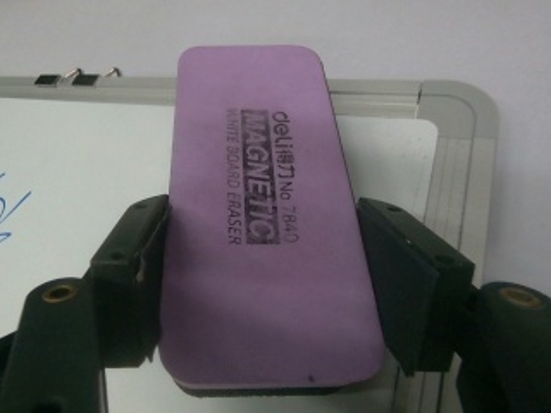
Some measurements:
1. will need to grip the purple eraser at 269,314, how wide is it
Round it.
0.05 m
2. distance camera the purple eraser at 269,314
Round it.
It's roughly 0.08 m from the lens.
